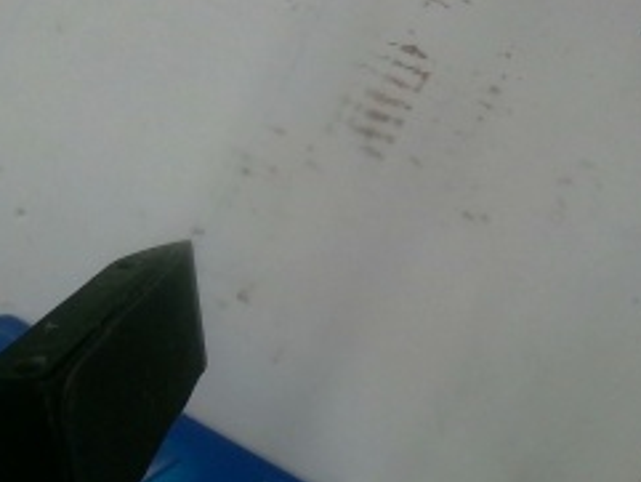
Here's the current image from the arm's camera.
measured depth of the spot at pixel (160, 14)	37.6 centimeters
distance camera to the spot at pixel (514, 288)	32.9 centimeters
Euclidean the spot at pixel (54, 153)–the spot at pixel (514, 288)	30.1 centimeters
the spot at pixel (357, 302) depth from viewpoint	34.8 centimeters
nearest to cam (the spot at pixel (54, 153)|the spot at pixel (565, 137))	the spot at pixel (565, 137)
